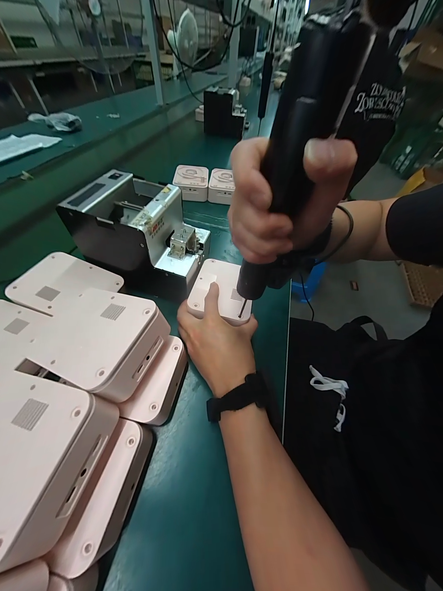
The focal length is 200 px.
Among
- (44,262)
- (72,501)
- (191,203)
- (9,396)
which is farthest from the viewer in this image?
(191,203)

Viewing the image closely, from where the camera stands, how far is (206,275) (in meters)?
0.34

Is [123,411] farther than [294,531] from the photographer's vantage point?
Yes

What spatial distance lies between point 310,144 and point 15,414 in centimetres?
28.8

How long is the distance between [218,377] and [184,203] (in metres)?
0.50

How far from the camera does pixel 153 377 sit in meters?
0.23

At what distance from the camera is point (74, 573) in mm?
143

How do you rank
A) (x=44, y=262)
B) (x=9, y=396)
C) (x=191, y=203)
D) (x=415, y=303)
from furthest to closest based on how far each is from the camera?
(x=415, y=303)
(x=191, y=203)
(x=44, y=262)
(x=9, y=396)

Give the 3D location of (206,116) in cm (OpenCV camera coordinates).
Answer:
(-6.4, -77.2, 84.5)

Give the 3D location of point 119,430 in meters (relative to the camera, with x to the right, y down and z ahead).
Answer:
(-0.104, 0.136, 0.198)

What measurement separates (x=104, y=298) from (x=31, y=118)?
3.674 ft

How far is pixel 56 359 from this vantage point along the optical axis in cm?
18.9

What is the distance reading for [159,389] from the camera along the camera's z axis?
0.22m

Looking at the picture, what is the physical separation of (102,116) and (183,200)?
3.128 feet

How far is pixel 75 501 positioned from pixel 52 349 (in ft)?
0.43

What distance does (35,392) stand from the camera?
170 millimetres

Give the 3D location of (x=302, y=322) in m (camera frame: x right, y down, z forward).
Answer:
(0.216, 0.072, 0.523)

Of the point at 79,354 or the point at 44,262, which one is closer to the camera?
the point at 79,354

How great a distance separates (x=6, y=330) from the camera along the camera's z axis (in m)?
0.25

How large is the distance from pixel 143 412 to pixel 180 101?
1834 mm

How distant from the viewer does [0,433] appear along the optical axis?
0.15 metres

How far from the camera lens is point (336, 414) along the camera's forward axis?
33.4cm

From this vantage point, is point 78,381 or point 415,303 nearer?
point 78,381
